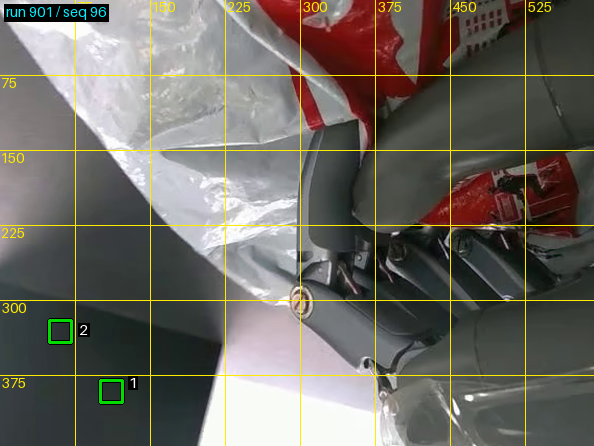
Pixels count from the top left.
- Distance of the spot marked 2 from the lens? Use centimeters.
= 27.1
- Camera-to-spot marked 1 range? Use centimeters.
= 26.1
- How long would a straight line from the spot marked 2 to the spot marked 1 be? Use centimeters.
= 4.7
